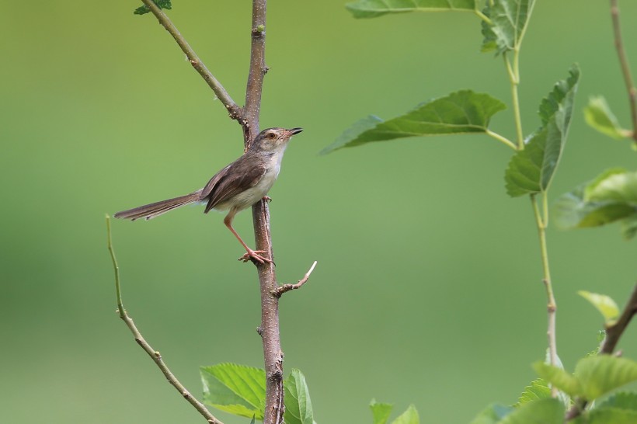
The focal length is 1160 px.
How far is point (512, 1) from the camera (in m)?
0.381
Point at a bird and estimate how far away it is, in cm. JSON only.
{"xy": [233, 186], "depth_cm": 69.7}
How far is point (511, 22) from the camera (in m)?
0.381
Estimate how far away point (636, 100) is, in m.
0.341
